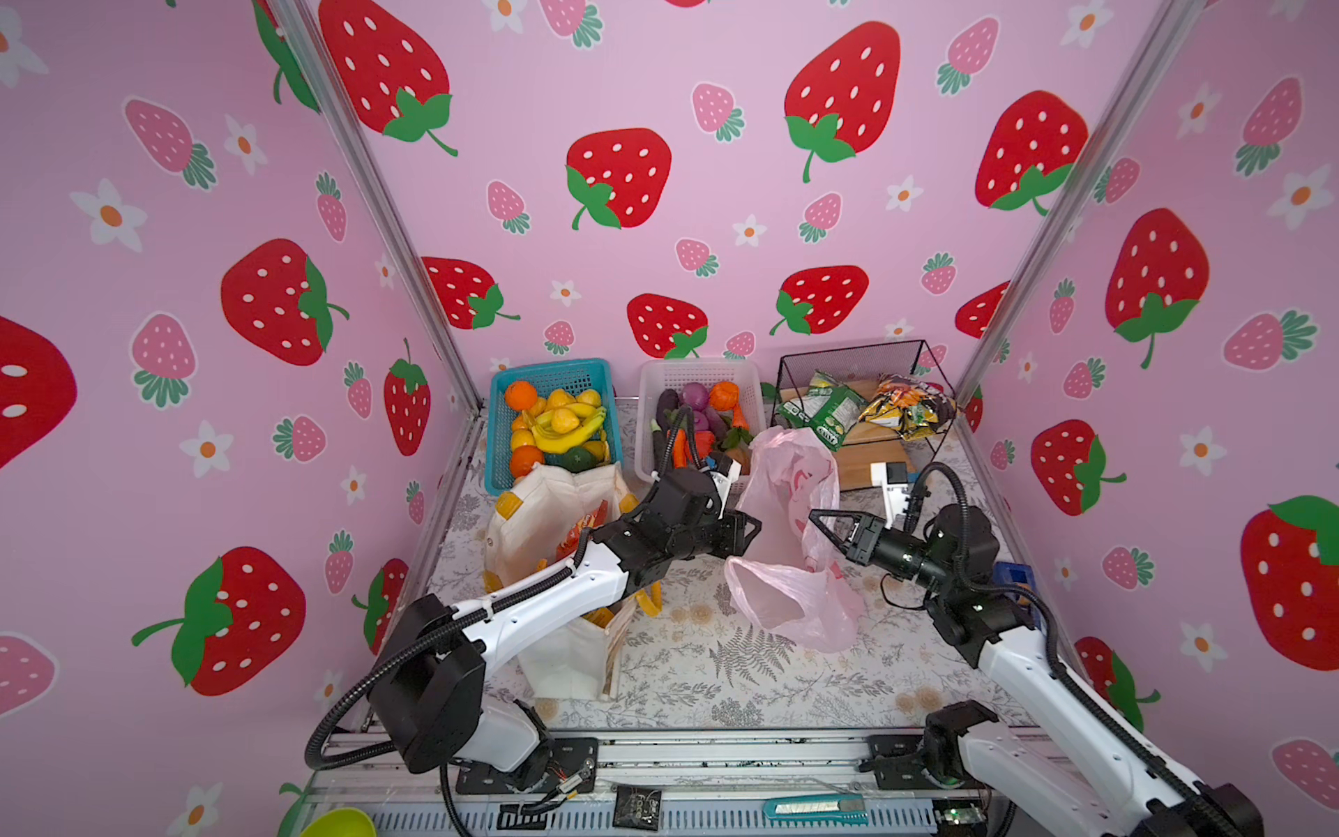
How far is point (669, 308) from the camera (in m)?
1.095
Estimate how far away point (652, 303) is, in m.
1.090
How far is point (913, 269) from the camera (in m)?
1.025
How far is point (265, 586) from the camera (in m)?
0.669
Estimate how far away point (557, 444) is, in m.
1.082
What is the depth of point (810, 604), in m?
0.635
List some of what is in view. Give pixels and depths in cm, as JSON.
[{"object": "yellow toy lemon", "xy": [564, 421], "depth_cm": 108.5}, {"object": "orange toy tangerine", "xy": [522, 395], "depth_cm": 114.8}, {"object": "teal plastic fruit basket", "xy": [578, 376], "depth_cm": 120.7}, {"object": "orange toy pumpkin", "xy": [724, 395], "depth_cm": 116.7}, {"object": "colourful snack packet", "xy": [914, 408], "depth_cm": 92.3}, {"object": "green bowl at front edge", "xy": [341, 817], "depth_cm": 67.3}]
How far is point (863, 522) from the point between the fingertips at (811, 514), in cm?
7.9
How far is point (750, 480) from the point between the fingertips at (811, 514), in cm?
10.1
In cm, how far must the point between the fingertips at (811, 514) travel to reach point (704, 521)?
16.1
